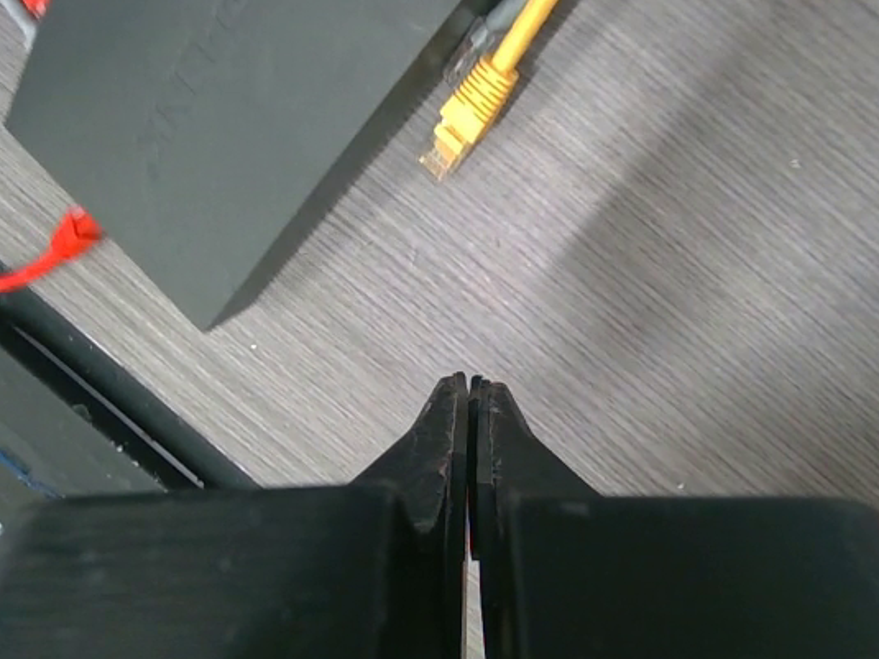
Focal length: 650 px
the yellow plug at (x=474, y=105) measured width (cm): 1.5
